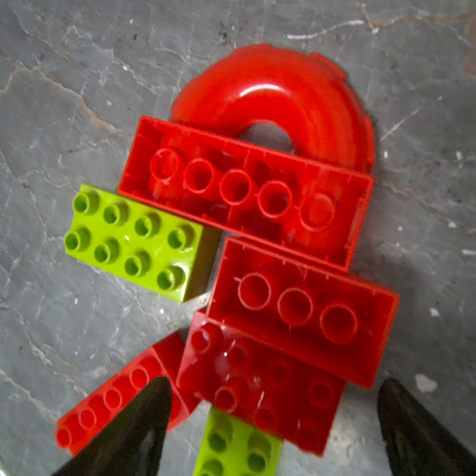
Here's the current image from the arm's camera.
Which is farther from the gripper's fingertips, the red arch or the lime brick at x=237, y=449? the red arch
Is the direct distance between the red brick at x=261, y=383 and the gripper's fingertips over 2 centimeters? no
